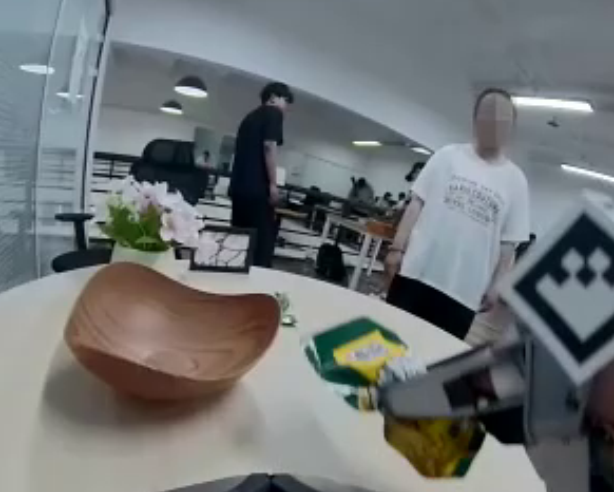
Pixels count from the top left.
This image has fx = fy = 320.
**Does the brown wooden bowl at (171, 336) fall at a range of less than 50 centimetres from the camera? (yes/no)
Write missing for anything that's not in the picture.**
Yes.

**What's the z-distance of the point at (178, 74) from the camera? A rough figure will do. Spell it out.**
Three hundred sixty-one centimetres.

**Work out how far the point at (439, 218) is from the point at (349, 362). A rough figure will do. Spell it out.**
One hundred thirteen centimetres.

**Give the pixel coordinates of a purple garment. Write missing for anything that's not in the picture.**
missing

